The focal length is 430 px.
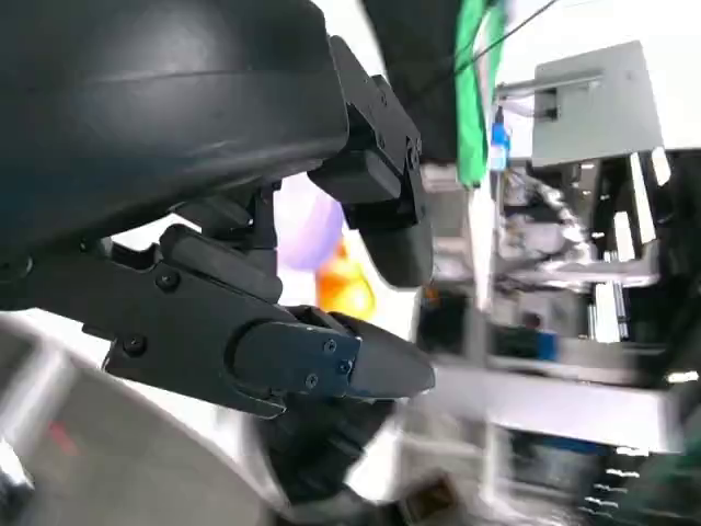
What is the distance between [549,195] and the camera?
6.792 feet

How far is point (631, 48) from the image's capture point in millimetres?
1387

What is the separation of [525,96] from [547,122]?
14.4 centimetres

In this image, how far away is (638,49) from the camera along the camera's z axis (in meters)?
1.374

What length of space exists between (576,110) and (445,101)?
2.236ft

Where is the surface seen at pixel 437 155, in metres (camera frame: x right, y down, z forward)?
(0.196, -0.266, 1.042)

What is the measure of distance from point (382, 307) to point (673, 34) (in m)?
1.937

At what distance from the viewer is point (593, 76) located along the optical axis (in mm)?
1357

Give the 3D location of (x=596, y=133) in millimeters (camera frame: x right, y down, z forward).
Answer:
(727, -400, 1295)

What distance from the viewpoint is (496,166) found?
136.5cm

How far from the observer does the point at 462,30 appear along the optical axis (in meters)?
0.821

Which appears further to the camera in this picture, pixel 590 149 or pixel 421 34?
pixel 590 149

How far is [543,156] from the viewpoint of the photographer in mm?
1336

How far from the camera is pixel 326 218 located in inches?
17.15

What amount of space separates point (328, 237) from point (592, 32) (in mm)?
1963

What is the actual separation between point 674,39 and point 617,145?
3.127 feet

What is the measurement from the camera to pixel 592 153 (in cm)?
127.1

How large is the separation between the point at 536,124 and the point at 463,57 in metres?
0.665

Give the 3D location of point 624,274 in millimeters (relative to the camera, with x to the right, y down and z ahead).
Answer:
(1356, 49, 2162)
